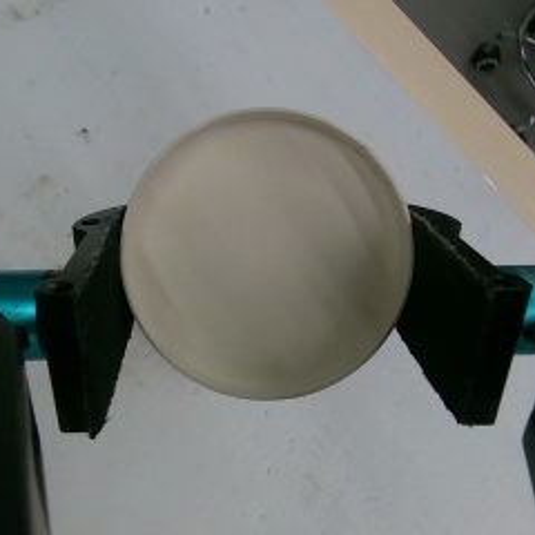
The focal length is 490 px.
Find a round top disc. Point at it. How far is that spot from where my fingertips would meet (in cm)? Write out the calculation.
Where the fingertips would meet: pixel (260, 304), depth ≈ 11.2 cm
Round top disc: pixel (266, 239), depth ≈ 10.0 cm
Ahead = object depth − fingertip depth = 10.0 − 11.2 = -1.2 cm
Right of the fingertips ≈ 0.0 cm
Down from the fingertips ≈ -1.4 cm
Straight-line distance = √(ahead² + right² + down²) = √((-1.2)² + 0.0² + (-1.4)²) = 1.8 cm
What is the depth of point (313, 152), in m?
0.100
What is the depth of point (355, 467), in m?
0.368
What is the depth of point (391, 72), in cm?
43.8
